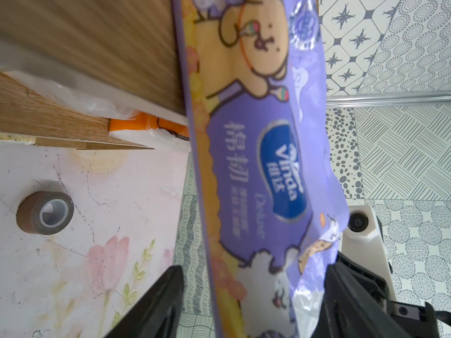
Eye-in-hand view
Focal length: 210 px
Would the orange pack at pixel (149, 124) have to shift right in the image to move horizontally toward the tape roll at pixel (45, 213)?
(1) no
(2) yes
1

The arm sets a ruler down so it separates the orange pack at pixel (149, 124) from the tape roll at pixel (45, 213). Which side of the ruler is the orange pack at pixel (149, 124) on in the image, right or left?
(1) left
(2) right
2

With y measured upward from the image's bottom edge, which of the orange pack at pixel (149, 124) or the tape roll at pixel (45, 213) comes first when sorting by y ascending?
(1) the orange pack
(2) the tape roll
2

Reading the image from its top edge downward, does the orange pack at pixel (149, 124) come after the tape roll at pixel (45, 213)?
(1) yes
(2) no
2

